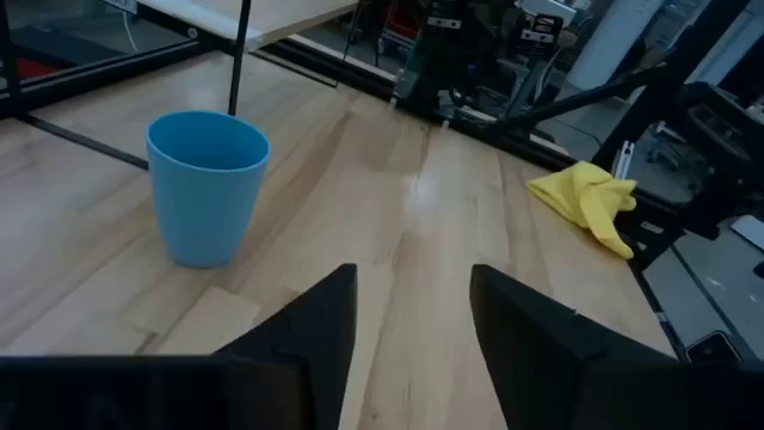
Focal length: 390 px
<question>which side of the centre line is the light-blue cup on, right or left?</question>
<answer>left</answer>
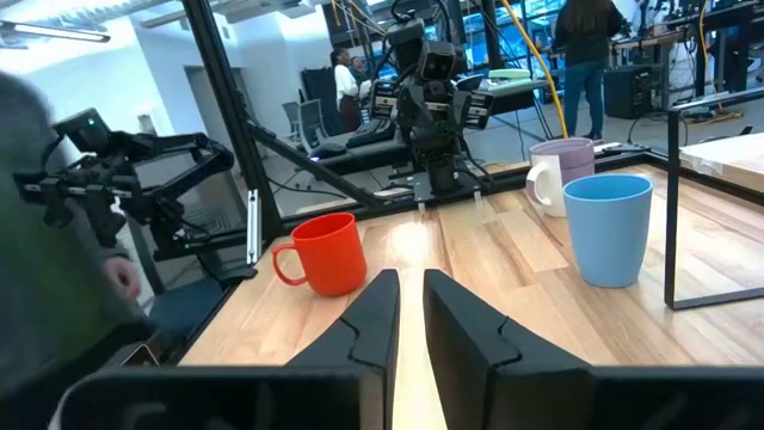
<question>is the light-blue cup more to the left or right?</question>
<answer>right</answer>
